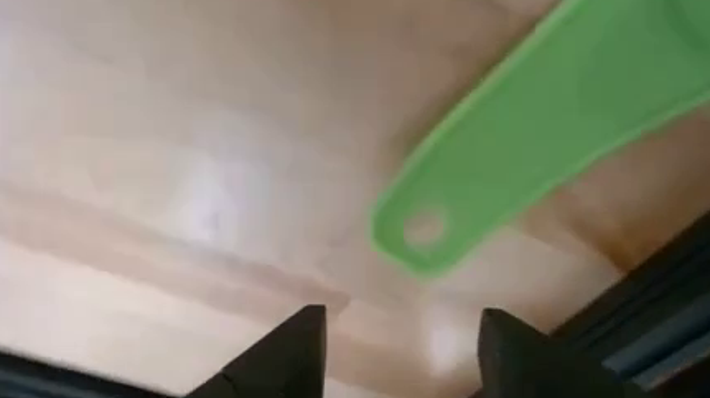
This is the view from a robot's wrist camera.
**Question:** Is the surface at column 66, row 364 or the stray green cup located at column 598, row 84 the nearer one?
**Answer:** The stray green cup located at column 598, row 84.

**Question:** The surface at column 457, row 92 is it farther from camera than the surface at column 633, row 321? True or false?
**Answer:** False.

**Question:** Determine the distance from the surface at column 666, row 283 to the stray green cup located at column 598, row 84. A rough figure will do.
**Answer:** ~6 cm.

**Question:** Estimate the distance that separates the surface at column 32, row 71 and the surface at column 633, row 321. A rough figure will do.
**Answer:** ~17 cm.

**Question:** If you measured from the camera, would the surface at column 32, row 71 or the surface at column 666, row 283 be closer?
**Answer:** The surface at column 32, row 71.

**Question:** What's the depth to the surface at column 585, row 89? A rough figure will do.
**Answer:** ~12 cm.

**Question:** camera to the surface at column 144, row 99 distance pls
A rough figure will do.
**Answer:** ~12 cm.

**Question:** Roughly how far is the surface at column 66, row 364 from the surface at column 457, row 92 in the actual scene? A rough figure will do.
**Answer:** ~18 cm.

